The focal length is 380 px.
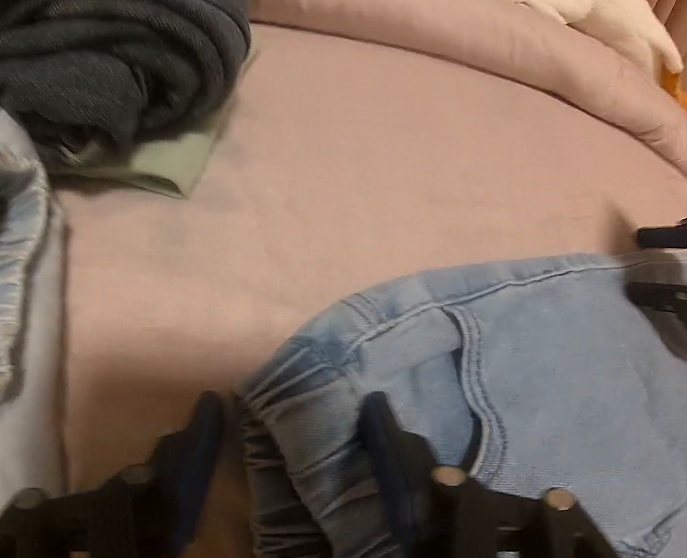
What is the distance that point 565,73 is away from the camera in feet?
0.971

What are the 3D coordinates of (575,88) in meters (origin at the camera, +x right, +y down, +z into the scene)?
(0.241, -0.196, 0.303)

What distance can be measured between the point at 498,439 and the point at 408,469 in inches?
2.48

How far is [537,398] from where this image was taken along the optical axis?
13.2cm

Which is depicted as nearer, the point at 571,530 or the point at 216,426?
the point at 571,530

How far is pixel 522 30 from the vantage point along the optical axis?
10.27 inches

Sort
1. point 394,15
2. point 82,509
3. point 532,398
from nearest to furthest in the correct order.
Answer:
1. point 82,509
2. point 532,398
3. point 394,15

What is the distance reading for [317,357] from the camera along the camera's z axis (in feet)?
0.360

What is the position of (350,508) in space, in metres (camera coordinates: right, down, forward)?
(0.003, 0.059, 0.088)

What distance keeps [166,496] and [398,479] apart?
48 millimetres

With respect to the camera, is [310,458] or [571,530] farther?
[310,458]

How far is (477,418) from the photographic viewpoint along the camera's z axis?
12.3 centimetres

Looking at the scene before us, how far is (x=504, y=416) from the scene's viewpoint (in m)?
0.125

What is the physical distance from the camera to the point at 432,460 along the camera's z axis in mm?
78

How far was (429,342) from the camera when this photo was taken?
5.14 inches

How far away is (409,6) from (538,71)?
0.465 feet

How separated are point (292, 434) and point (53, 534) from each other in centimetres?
6.7

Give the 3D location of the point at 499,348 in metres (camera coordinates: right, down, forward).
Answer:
(0.061, 0.026, 0.139)

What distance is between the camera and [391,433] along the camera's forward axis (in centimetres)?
8.8

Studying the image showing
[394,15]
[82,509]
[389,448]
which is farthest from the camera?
[394,15]

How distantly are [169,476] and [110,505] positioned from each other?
0.015m

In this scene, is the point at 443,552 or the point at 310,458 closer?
the point at 443,552

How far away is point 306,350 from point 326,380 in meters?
0.011
